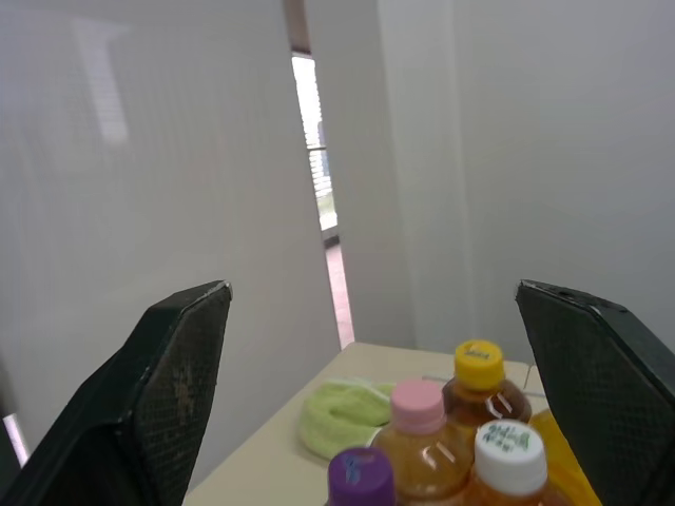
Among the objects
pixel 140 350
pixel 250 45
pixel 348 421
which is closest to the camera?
pixel 140 350

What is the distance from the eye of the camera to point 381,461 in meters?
0.19

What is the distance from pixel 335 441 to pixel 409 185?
0.56m

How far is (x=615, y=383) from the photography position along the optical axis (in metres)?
0.07

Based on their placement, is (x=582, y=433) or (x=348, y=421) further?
(x=348, y=421)

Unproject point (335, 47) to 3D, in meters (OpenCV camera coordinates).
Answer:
(-0.013, -0.445, 0.888)

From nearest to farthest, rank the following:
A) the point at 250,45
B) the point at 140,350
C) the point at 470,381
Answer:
the point at 140,350 → the point at 470,381 → the point at 250,45

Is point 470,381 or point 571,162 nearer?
point 470,381

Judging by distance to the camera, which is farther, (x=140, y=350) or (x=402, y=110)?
(x=402, y=110)

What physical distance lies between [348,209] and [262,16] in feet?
1.48

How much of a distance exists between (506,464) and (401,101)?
31.24 inches

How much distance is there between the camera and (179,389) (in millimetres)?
70

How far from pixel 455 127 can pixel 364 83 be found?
24.2 cm

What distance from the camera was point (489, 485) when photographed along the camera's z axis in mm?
190

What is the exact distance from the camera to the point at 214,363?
8.7cm

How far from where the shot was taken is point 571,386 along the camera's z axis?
0.08m

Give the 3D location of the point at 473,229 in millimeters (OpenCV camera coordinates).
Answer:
(307, -58, 972)

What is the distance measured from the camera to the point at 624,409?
0.216ft

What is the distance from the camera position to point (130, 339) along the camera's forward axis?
0.226 feet

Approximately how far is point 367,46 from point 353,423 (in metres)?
0.71

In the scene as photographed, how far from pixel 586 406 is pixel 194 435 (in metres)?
0.07

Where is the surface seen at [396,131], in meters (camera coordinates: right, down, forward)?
(0.113, -0.256, 0.861)

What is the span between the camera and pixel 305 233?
93.4 cm
